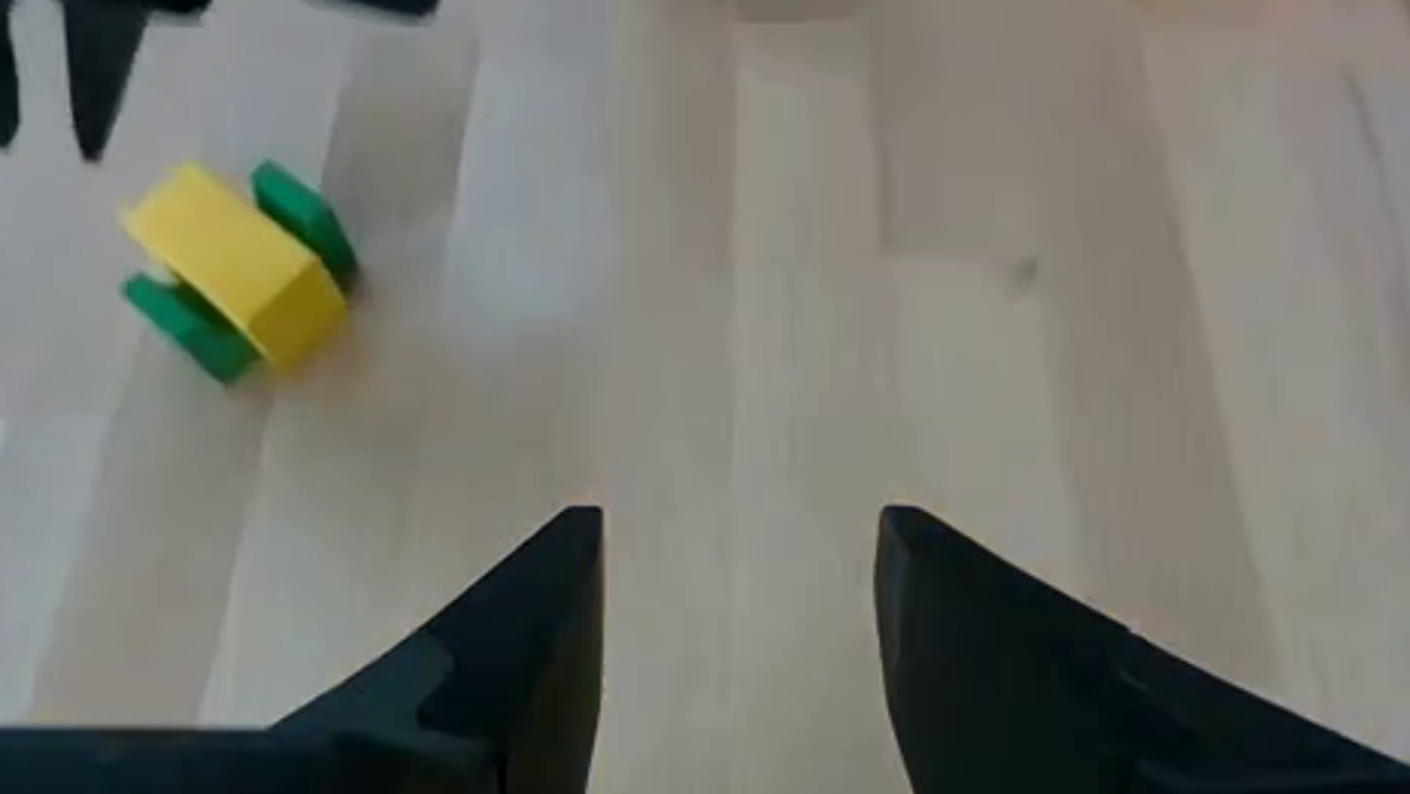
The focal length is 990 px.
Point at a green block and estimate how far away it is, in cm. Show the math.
Pixel: (292, 201)
Edges: (255, 168), (356, 265)
Apparent span = √((356 − 255)² + (265 − 168)²) = 140 px
Real span ≈ 4.2 cm
Distance from the camera = focal length × real span ÷ apparent span = 990 × 4.2 ÷ 140 = 29.7 cm
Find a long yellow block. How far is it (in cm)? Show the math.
Pixel: (231, 256)
Edges: (156, 187), (323, 337)
Apparent span = √((323 − 156)² + (337 − 187)²) = 224 px
Real span ≈ 6.8 cm
Distance from the camera = focal length × real span ÷ apparent span = 990 × 6.8 ÷ 224 = 30.1 cm
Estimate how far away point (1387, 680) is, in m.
0.249
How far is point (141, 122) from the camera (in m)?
0.352
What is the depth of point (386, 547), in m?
0.279
